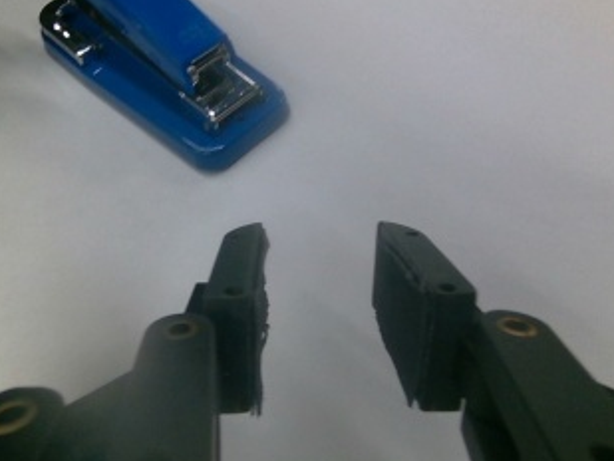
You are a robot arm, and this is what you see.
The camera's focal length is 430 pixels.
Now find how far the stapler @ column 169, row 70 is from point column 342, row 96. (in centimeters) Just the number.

7.4

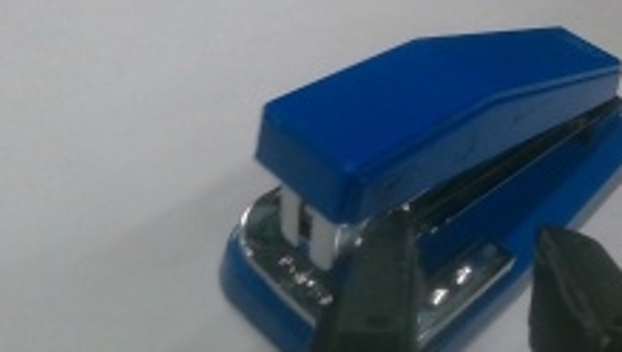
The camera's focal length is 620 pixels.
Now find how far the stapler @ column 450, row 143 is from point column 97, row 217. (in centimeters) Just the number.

9.5

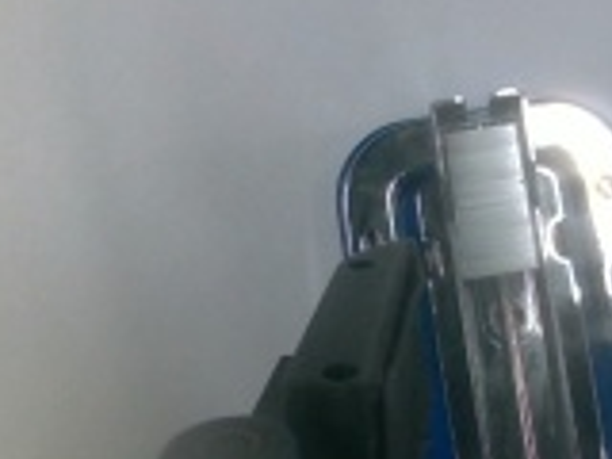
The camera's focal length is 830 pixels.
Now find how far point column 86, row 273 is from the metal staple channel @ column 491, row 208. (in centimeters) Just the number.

8.8

